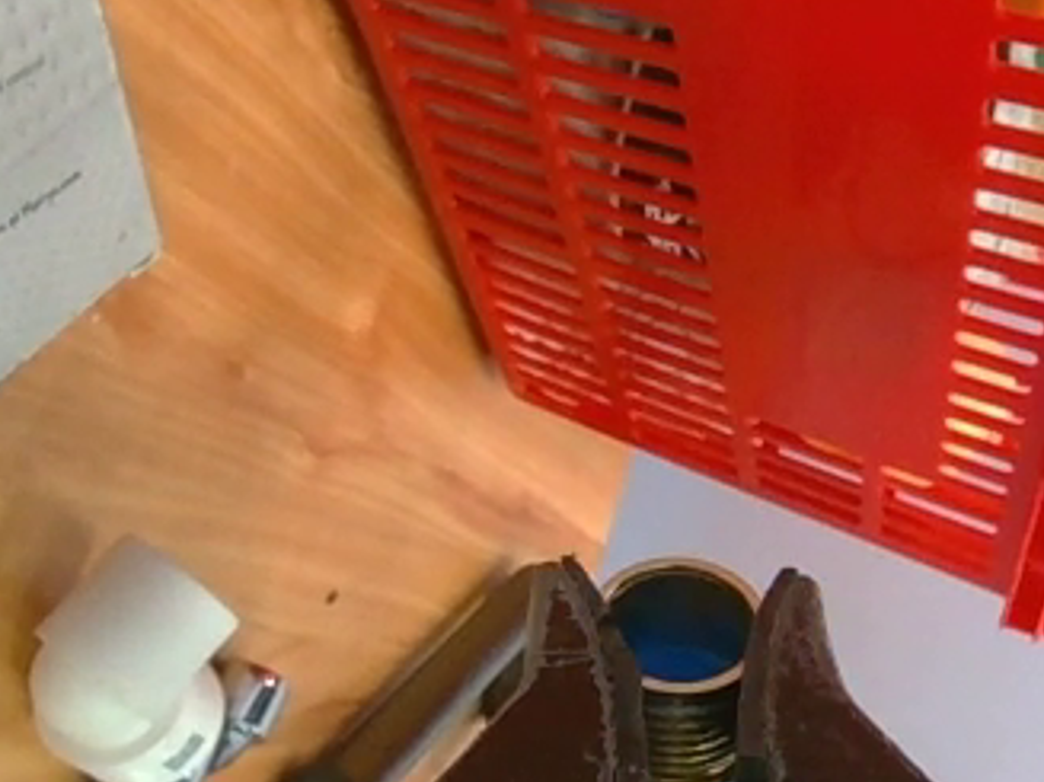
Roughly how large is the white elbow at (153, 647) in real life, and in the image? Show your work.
Physical size ≈ 5.1 cm
Opposite edges: (60, 757), (206, 587)
Size in pixels = √((206 − 60)² + (757 − 587)²) = 224 px
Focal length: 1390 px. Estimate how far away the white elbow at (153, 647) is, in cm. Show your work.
Distance from the camera = focal length × physical size / size in pixels = 1390 × 5.1 / 224 = 31.6 cm
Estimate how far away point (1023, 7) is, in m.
0.288
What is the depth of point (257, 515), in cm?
41.5
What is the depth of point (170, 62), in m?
0.326
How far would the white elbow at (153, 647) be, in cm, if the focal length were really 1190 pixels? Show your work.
Distance from the camera = focal length × physical size / size in pixels = 1190 × 5.1 / 224 = 27.1 cm
